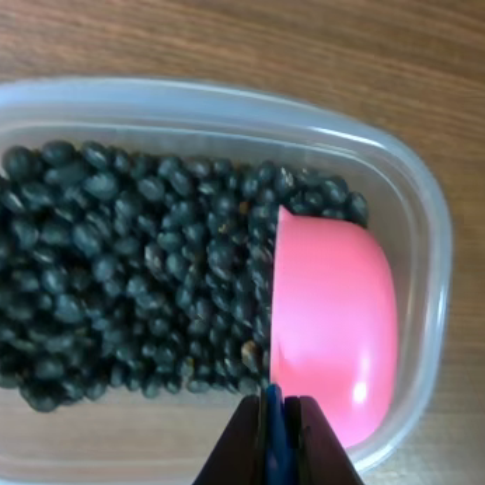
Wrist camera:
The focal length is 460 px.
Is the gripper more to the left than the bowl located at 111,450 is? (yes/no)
No

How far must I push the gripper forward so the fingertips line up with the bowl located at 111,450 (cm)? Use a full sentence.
The bowl located at 111,450 lies ahead of the gripper tips, along the gripper axis, by 7.4 cm.

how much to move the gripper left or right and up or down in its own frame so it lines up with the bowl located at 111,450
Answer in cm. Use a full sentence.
Aligning the claw with the bowl located at 111,450 in the end effector's frame takes 7.6 cm left and 9.4 cm down.

